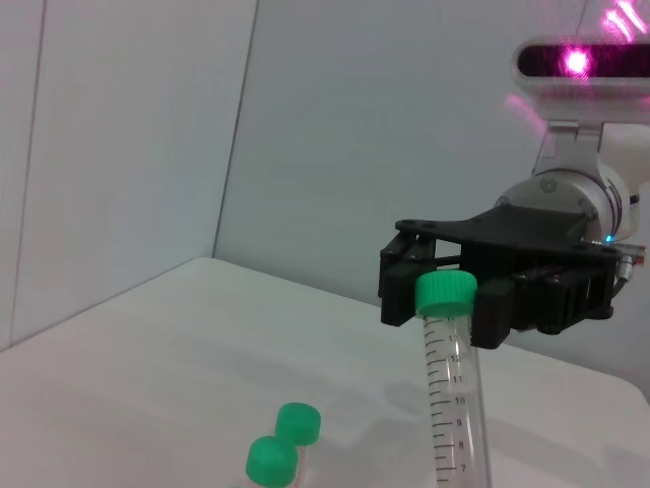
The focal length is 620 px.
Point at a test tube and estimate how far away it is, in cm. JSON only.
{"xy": [271, 463], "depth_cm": 24.5}
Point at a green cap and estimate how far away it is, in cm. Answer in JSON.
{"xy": [299, 419], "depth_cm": 27.7}
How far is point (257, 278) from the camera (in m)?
0.822
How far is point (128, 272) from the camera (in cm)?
66.6
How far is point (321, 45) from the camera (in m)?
0.774
